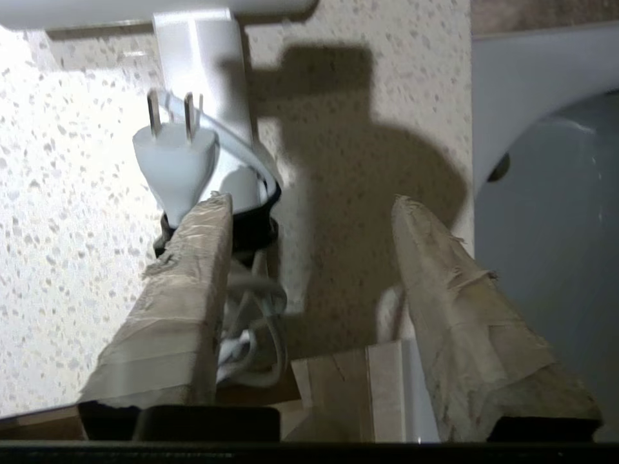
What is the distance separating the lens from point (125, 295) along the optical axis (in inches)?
8.53

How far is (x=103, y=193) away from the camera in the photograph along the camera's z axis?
0.20m

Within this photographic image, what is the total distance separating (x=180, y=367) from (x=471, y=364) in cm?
5.4

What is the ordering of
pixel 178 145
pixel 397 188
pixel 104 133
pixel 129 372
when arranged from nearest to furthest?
1. pixel 129 372
2. pixel 178 145
3. pixel 104 133
4. pixel 397 188

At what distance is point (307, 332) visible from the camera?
24.0 centimetres

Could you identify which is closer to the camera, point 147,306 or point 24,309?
point 147,306

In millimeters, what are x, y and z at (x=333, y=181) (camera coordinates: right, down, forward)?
(12, -27, 227)

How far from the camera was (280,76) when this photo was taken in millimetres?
209

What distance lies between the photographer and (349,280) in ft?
0.79

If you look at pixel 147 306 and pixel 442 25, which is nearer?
pixel 147 306

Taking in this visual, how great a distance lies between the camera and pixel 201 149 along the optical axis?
0.494 ft

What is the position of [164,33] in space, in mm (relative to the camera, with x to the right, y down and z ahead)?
(-57, -78, 158)

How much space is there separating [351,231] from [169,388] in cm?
17.5

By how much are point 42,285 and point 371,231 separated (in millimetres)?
178

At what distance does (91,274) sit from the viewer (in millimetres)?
210

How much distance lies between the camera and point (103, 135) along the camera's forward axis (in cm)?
19.7

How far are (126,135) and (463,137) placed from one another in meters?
0.18

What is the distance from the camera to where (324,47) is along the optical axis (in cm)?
21.0

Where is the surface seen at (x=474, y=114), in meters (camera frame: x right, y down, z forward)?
(0.093, -0.067, 0.245)

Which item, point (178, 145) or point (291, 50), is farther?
point (291, 50)

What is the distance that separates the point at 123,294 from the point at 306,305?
10.0cm

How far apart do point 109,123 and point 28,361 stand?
5.34 inches

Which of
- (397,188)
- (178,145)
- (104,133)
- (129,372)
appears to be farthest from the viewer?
(397,188)
